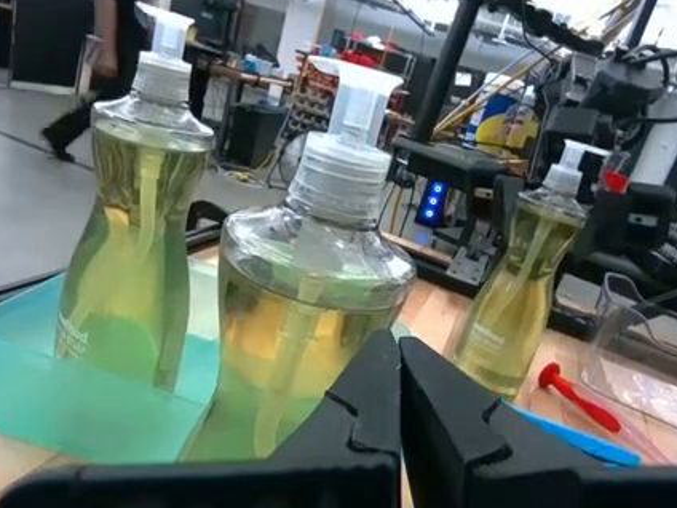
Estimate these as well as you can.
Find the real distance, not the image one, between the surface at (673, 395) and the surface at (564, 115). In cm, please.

33.9 centimetres or so.

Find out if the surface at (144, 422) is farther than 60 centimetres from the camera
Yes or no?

No.

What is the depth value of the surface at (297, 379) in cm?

It's 15.9 centimetres away.

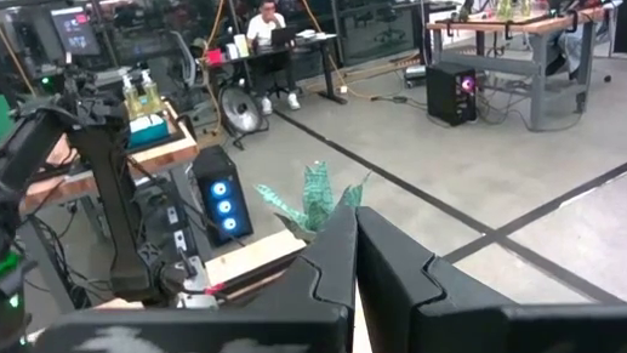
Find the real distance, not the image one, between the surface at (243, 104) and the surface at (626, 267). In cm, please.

343.7 centimetres or so.

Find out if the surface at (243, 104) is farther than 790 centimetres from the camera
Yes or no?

No.

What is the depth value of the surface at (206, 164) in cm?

It's 230.1 centimetres away.

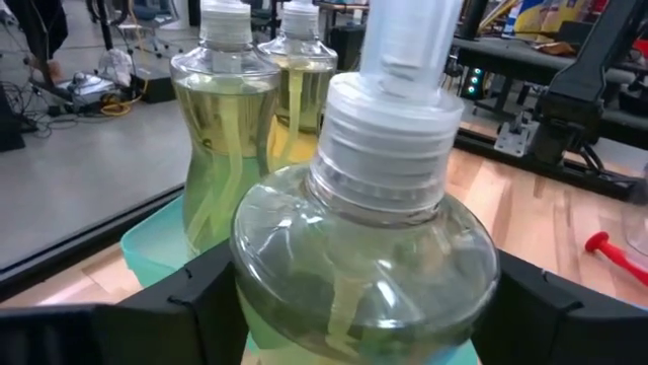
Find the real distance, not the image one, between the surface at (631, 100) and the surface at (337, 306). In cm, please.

107.2 centimetres or so.

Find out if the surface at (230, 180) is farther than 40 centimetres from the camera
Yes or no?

No.

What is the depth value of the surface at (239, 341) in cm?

It's 8.3 centimetres away.

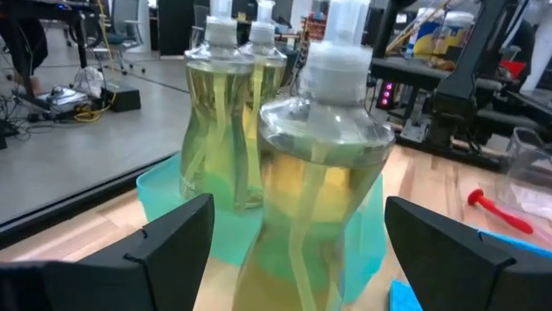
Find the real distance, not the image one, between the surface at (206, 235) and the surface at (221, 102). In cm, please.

17.4 centimetres or so.

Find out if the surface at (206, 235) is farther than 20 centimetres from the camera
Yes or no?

No.

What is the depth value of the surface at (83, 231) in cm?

It's 30.9 centimetres away.

